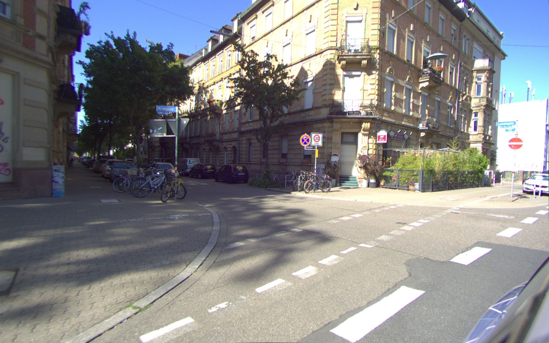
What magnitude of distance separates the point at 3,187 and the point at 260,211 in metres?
7.72

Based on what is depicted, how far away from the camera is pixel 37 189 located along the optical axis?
30.1 feet

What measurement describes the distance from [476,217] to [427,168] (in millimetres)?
8360

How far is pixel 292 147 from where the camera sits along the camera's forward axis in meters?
22.1

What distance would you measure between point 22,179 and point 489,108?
38.3m

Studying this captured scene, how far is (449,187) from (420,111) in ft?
23.1

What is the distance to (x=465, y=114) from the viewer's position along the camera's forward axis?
94.6ft

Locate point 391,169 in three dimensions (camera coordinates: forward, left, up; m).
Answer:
(20.14, -8.59, -0.08)

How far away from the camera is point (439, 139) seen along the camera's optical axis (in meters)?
25.0

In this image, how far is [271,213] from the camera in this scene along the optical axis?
8.62m

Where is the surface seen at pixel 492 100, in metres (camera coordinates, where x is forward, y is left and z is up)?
(30.72, -24.01, 7.07)

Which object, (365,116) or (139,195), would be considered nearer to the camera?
(139,195)

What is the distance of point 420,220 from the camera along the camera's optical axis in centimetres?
796

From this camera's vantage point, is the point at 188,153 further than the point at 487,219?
Yes

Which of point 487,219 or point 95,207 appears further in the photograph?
point 487,219

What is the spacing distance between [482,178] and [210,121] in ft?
94.0

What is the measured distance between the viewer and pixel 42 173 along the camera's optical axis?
9.37 metres

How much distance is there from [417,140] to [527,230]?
1679cm

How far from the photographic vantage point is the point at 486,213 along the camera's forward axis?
9561 millimetres

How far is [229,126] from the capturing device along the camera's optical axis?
103 ft

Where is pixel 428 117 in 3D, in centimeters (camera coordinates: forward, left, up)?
(2356, -1310, 403)

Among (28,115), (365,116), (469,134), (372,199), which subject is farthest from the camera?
(469,134)

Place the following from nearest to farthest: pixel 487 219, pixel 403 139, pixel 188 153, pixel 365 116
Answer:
pixel 487 219 < pixel 365 116 < pixel 403 139 < pixel 188 153
